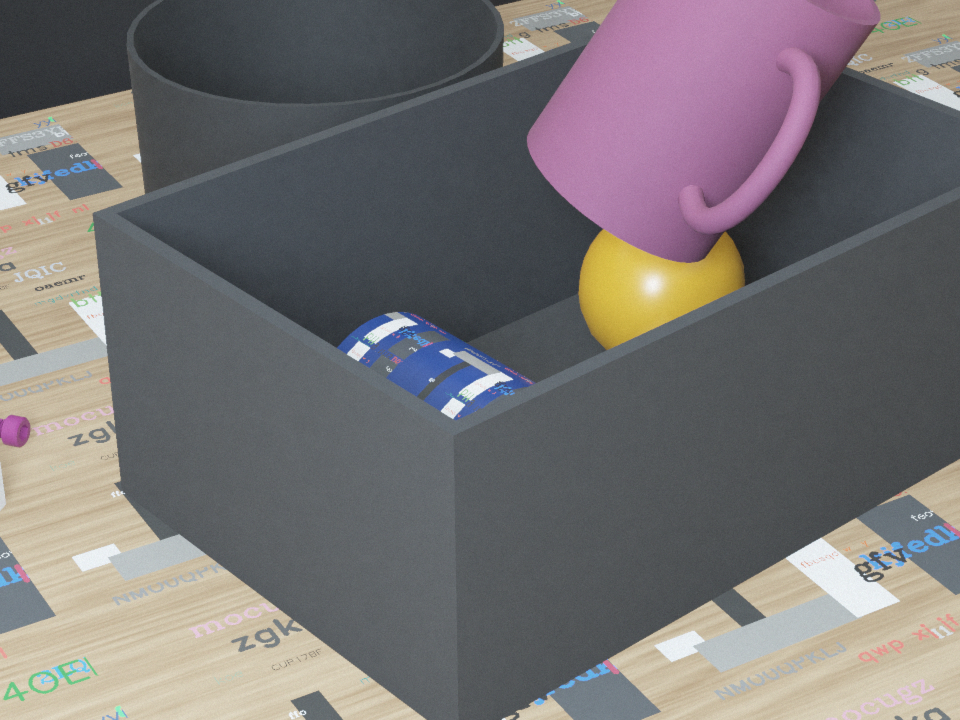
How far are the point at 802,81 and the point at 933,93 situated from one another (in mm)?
410

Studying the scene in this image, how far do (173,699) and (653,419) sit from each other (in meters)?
0.19

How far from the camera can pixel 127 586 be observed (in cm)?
83.1

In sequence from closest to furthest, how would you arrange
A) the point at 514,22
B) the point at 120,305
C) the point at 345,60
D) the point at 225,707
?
the point at 225,707, the point at 120,305, the point at 345,60, the point at 514,22

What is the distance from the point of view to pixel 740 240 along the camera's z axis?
3.302 feet

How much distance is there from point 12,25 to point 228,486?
2.394 feet

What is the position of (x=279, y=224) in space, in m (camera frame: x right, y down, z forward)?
(-0.077, -0.052, 0.877)

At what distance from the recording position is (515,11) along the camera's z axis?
1304 millimetres

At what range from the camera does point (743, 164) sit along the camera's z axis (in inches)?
33.71

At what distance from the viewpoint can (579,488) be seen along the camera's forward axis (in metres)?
0.74

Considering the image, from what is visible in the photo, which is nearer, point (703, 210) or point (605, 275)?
point (703, 210)

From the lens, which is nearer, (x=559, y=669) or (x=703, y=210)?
(x=559, y=669)

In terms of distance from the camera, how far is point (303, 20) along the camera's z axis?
1119 mm

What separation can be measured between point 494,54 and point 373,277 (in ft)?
0.47

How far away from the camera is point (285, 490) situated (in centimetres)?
78.5

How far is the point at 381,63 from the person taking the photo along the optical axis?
3.696ft

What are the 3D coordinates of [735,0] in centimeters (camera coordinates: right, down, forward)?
(9.1, -12.9, 82.1)
